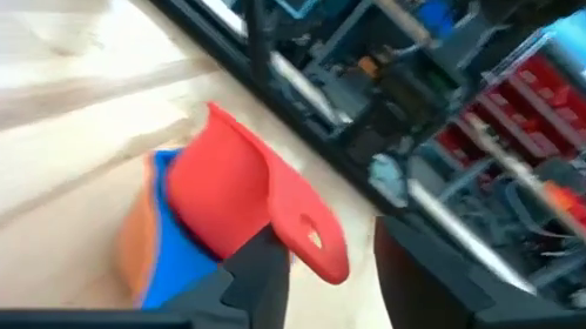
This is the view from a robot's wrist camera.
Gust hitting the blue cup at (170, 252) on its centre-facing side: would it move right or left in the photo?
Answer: left
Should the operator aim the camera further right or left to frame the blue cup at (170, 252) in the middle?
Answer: left
